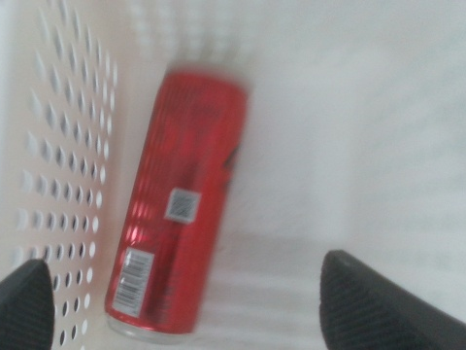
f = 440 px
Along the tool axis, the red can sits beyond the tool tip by 0.101 m.
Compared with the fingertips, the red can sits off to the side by 0.003 m to the left.
